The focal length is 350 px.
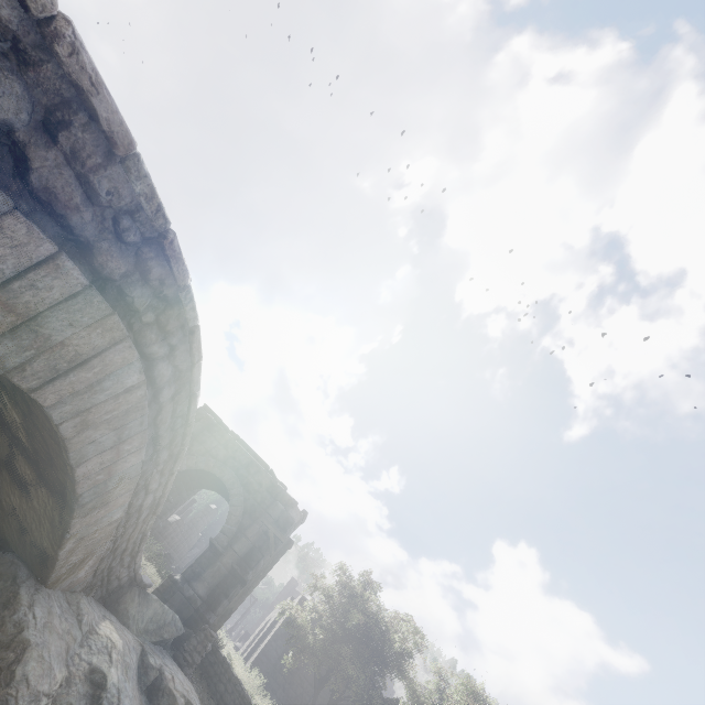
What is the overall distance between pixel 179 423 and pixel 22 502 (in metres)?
2.52

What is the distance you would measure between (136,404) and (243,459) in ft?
45.6

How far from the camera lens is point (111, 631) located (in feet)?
22.3

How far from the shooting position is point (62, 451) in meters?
4.21

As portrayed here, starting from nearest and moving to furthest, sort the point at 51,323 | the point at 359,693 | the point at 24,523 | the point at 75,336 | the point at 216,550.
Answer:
the point at 51,323
the point at 75,336
the point at 24,523
the point at 216,550
the point at 359,693

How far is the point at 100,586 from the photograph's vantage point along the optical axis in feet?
24.2

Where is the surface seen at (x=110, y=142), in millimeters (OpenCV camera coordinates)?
(-1557, -1351, 2270)

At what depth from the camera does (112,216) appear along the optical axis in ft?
8.57

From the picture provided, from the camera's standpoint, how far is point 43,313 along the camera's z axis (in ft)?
8.69

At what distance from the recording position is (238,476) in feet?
54.3

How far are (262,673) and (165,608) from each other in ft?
71.9

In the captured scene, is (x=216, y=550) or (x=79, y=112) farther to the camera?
(x=216, y=550)

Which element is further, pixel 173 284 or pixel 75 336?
pixel 173 284

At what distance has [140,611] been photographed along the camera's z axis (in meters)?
8.69

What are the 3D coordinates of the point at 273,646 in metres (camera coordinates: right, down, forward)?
(-5.73, 21.37, 25.66)

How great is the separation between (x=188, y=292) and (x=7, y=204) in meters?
1.69

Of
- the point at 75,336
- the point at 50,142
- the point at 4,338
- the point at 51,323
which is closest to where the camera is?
the point at 50,142

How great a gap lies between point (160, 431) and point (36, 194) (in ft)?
12.3

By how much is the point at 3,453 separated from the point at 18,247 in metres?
4.82

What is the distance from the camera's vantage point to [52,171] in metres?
2.15

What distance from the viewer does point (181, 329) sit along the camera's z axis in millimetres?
4035

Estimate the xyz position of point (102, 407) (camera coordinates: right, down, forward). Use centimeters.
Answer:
(-268, 58, 378)
